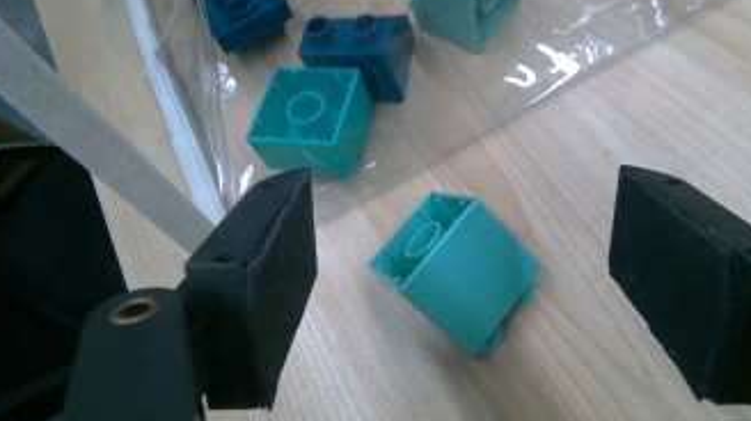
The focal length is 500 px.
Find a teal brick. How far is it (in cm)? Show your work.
Location: (310, 120)
Edge pixels: (258, 112), (367, 126)
Apparent size = √((367 - 258)² + (126 - 112)²) = 110 px
Actual size ≈ 3.7 cm
Depth = focal length · actual size / apparent size = 500 · 3.7 / 110 = 16.8 cm
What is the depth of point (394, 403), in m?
0.140
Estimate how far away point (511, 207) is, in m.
0.160
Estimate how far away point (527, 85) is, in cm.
18.0
